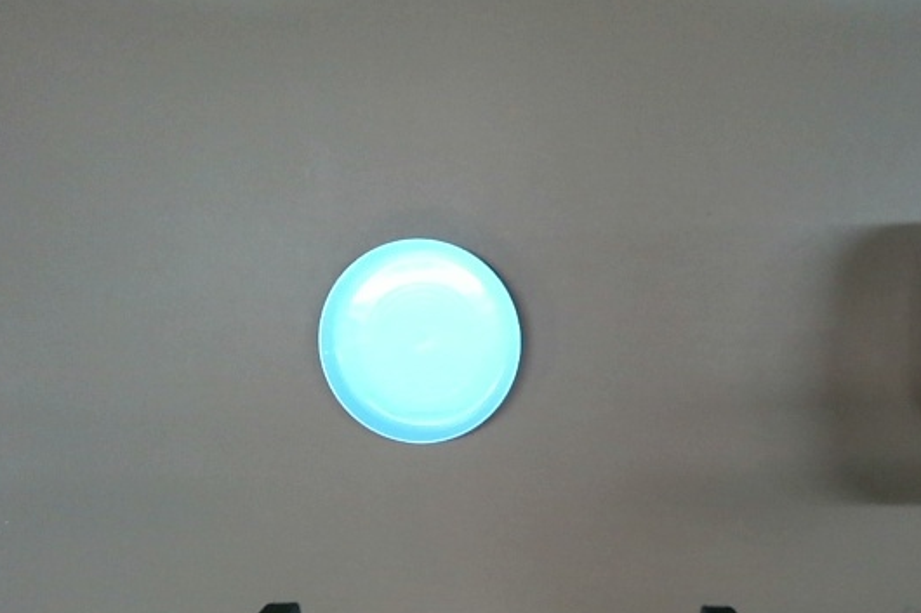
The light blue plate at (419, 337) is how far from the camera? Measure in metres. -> approximately 0.62 m
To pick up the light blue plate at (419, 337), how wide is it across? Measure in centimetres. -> approximately 19 cm
